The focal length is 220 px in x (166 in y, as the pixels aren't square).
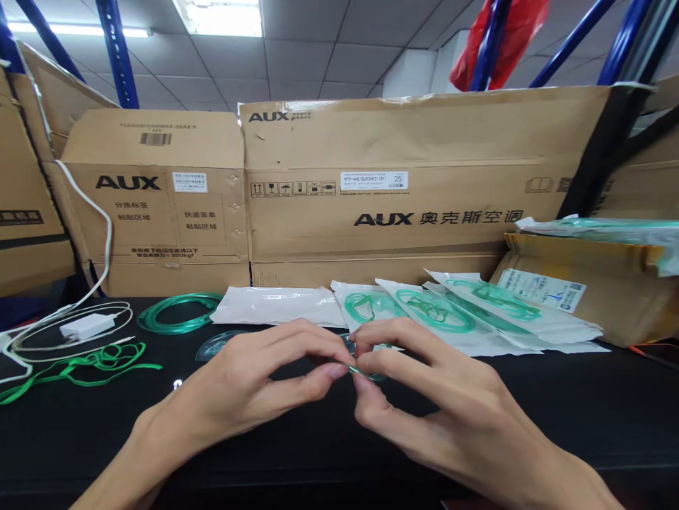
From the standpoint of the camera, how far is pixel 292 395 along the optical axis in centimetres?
13.6

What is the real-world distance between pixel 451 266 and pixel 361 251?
0.243 meters

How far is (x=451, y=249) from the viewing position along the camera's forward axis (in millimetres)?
596

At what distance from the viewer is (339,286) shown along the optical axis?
1.811 ft

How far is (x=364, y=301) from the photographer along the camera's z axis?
1.675 ft

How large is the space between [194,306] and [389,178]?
0.552 m

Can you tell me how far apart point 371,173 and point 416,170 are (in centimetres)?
9.4

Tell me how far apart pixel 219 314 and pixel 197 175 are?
0.367m

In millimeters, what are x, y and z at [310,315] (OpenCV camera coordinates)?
(-58, 152, 422)

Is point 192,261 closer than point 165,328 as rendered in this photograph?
No

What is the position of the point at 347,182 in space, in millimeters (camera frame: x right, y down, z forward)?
(12, -202, 481)

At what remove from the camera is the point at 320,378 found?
144 mm

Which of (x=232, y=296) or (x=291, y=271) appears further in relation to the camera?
(x=291, y=271)

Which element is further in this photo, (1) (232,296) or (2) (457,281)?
(2) (457,281)

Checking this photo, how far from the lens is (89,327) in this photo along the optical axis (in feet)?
0.974

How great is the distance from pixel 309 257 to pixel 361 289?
6.51 inches

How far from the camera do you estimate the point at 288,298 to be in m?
0.497

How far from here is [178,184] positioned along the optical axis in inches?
15.71

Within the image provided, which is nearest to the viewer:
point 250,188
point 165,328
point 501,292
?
point 165,328

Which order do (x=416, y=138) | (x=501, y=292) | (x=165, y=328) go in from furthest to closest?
(x=501, y=292), (x=416, y=138), (x=165, y=328)

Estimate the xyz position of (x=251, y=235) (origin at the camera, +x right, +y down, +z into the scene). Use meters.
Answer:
(-0.200, -0.059, 0.476)

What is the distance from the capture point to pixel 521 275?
22.25 inches

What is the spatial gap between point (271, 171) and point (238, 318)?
393mm
